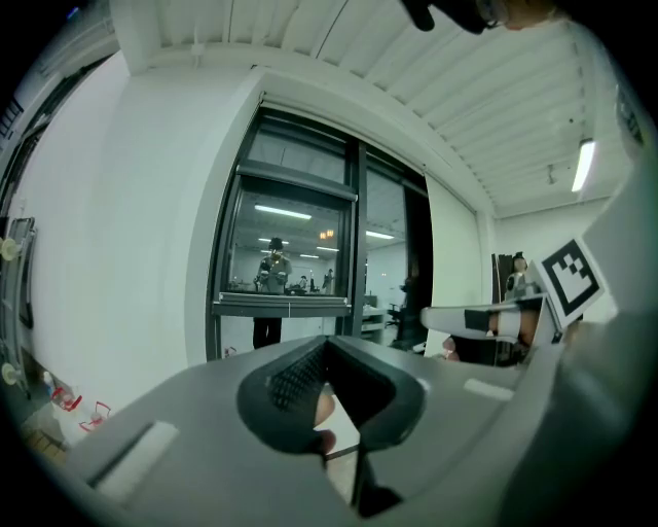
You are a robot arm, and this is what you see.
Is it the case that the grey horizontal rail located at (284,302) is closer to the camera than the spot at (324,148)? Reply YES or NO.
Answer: YES
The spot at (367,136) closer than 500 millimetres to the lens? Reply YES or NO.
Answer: NO
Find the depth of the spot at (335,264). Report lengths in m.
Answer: Roughly 1.006 metres from the viewpoint.
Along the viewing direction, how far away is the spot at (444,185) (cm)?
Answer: The depth is 152.2 centimetres.
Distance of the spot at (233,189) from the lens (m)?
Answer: Looks like 0.726 metres.
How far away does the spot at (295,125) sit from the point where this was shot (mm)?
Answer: Around 1014 millimetres.
